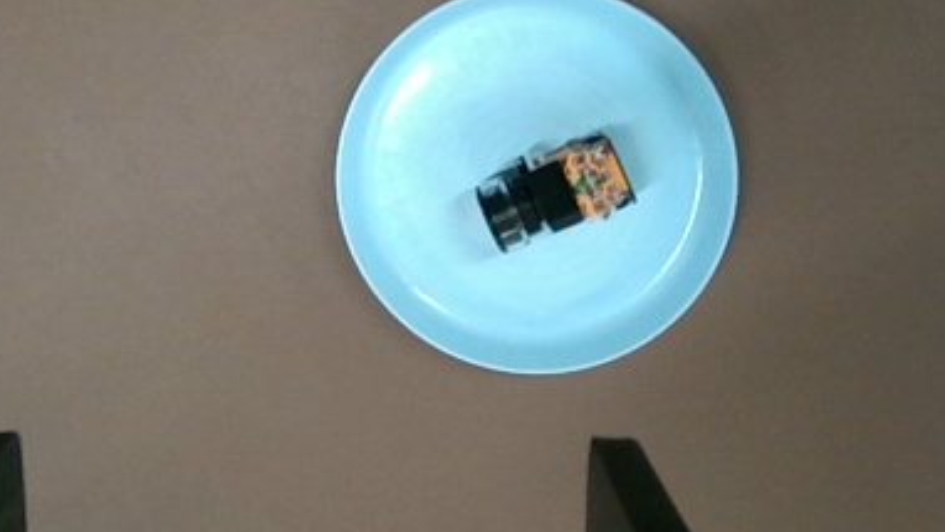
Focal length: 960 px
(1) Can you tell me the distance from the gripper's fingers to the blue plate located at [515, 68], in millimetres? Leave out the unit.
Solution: 314
